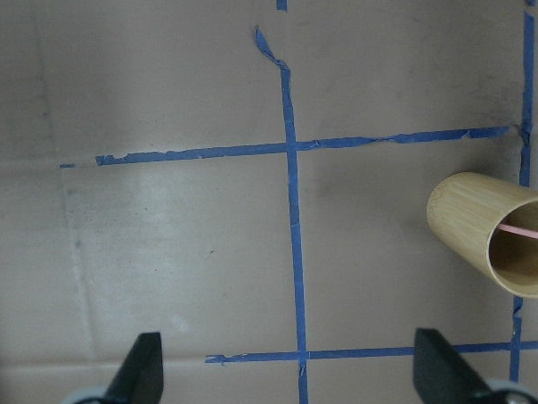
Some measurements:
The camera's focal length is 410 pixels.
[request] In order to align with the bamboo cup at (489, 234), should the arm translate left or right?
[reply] Should be right.
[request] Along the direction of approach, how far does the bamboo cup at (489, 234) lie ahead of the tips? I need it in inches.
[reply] 5.9 in forward.
